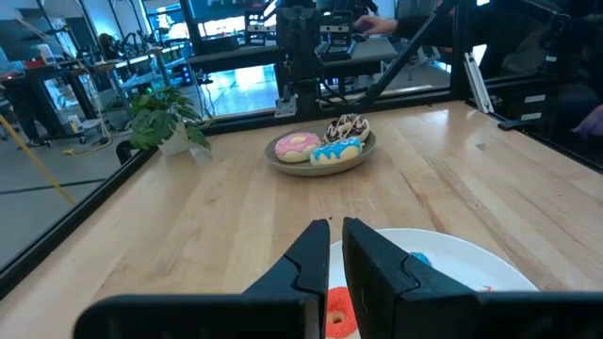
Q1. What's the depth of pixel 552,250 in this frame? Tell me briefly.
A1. About 10.9 in from the camera.

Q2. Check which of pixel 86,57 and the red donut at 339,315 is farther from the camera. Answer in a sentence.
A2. Pixel 86,57 is the farther one.

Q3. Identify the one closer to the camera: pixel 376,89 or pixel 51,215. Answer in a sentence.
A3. It looks like pixel 376,89 is nearer.

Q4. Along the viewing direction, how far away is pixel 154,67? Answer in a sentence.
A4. The depth is 155.7 in.

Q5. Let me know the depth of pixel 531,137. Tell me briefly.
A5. 19.3 in from the camera.

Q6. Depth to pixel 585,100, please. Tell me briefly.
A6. 27.0 in or so.

